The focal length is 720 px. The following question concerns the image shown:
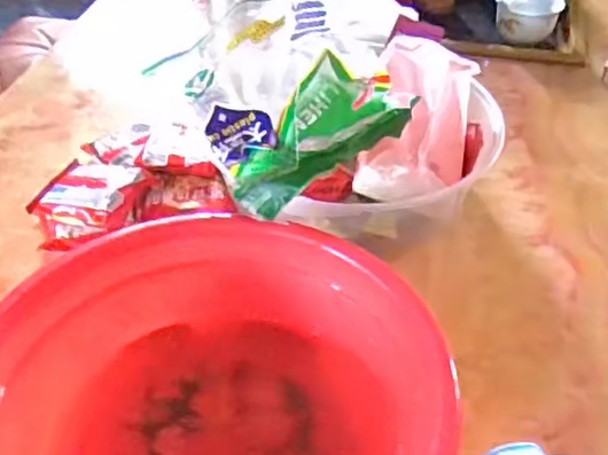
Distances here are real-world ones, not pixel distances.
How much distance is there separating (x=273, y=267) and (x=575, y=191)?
36.9 centimetres

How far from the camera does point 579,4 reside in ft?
3.623

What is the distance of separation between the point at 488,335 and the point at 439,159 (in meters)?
0.172

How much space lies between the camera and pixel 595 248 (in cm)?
68.4

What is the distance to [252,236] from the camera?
561 millimetres

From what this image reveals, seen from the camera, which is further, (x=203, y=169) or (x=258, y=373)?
(x=203, y=169)

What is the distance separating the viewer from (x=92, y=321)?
21.57 inches

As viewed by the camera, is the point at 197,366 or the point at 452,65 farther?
the point at 452,65

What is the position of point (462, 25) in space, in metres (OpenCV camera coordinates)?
(0.231, -0.293, 1.048)

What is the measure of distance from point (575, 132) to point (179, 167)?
1.507ft

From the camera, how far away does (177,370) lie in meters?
0.563

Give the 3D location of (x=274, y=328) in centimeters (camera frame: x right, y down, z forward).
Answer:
(-2.3, 7.9, 56.0)

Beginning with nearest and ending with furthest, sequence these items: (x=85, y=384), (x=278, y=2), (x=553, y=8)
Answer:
(x=85, y=384) → (x=278, y=2) → (x=553, y=8)

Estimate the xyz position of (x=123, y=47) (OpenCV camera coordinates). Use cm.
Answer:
(-23.1, -23.1, 93.8)

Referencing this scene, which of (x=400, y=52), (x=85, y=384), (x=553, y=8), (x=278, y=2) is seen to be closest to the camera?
(x=85, y=384)

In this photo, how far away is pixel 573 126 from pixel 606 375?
37.6cm

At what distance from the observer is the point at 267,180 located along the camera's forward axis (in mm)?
562

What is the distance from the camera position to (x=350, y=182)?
67.5cm

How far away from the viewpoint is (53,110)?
2.817 ft

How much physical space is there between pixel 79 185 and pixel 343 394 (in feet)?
1.099

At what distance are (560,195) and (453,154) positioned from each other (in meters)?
0.147

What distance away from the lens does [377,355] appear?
1.702 ft

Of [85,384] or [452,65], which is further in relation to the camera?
[452,65]
